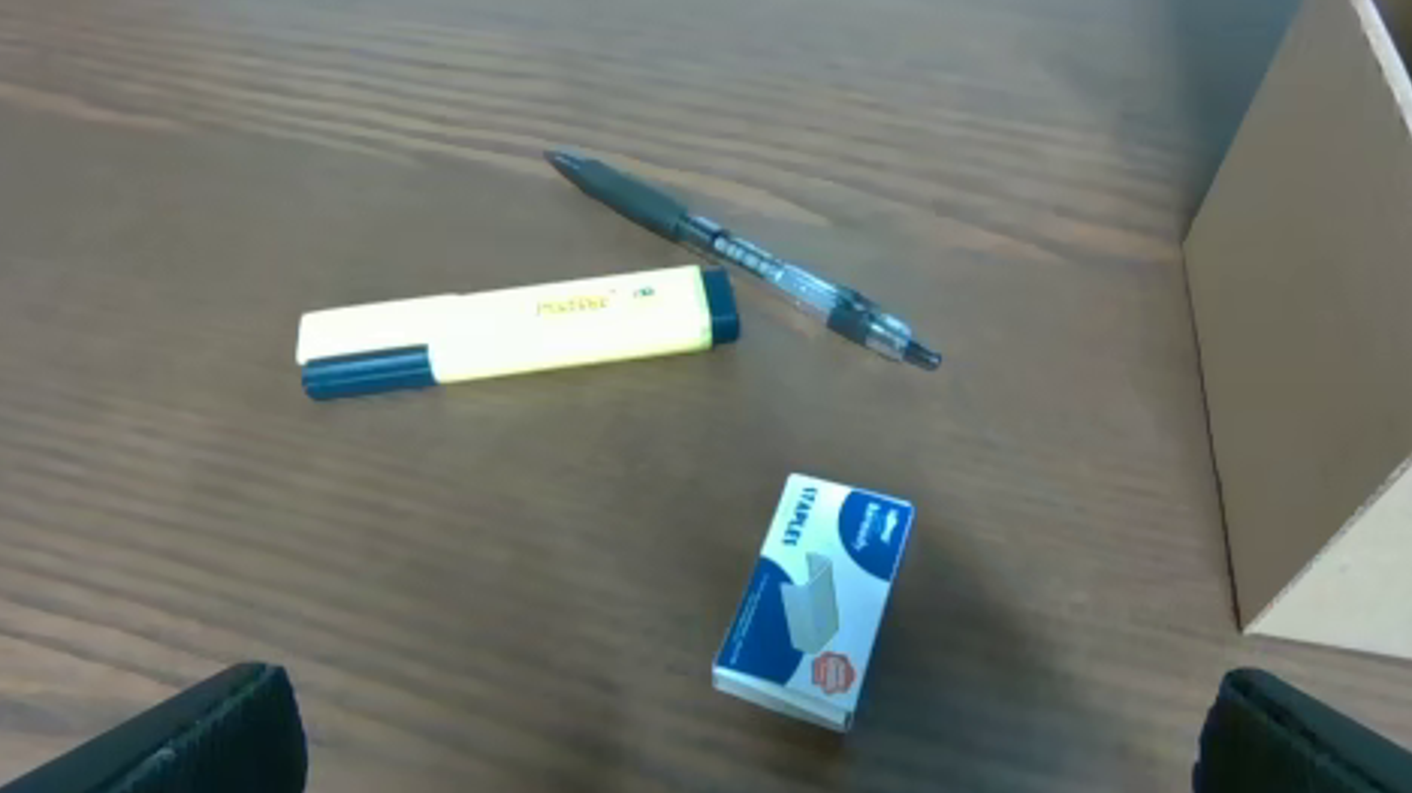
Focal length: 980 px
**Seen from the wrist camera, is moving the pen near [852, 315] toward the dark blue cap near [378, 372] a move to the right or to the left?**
Left

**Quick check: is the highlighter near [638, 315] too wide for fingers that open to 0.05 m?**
No

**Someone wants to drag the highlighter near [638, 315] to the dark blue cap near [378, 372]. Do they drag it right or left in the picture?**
Left

